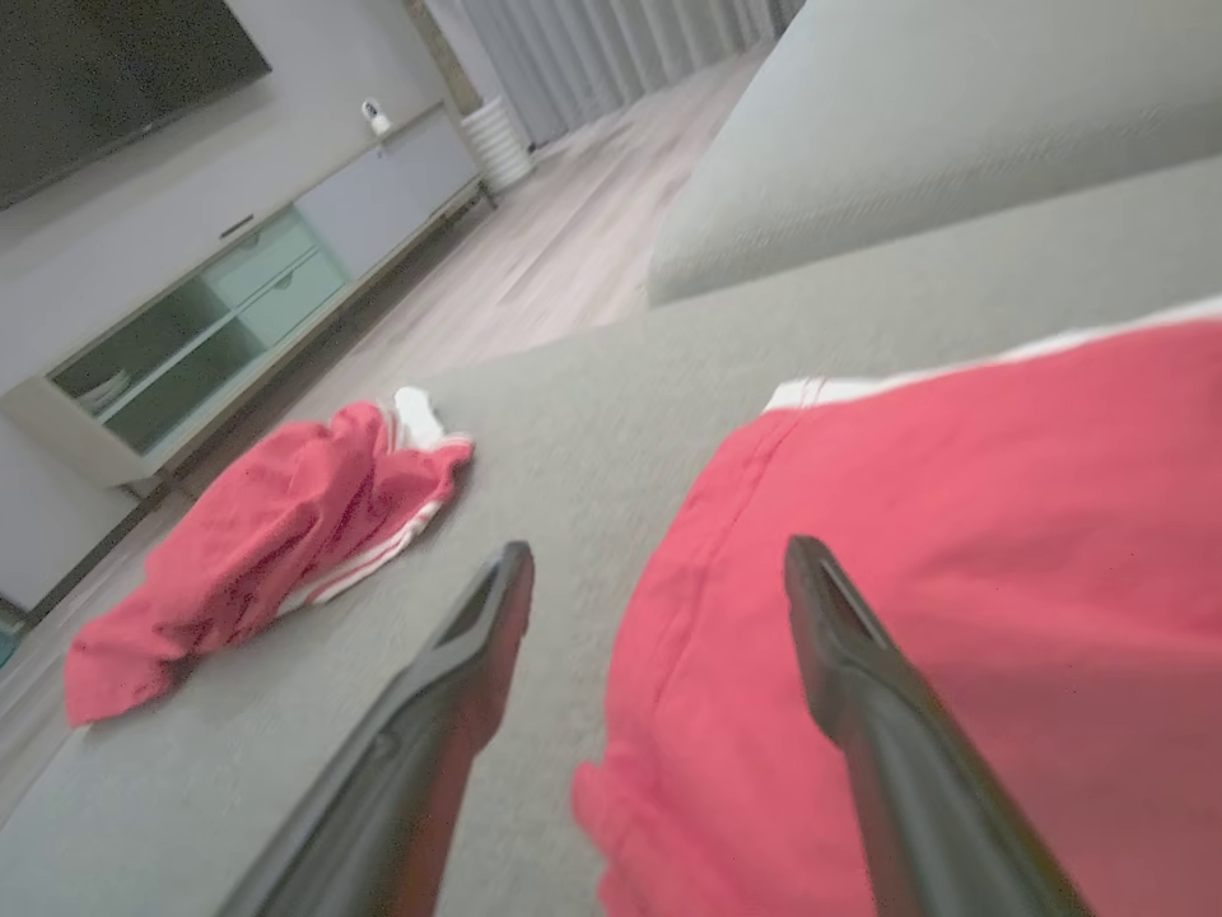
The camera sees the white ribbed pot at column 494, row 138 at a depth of 9.9 feet.
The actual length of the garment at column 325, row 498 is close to 0.8 feet.
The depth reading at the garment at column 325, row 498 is 1.0 feet.
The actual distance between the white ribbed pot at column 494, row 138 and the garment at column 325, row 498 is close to 10.9 feet.
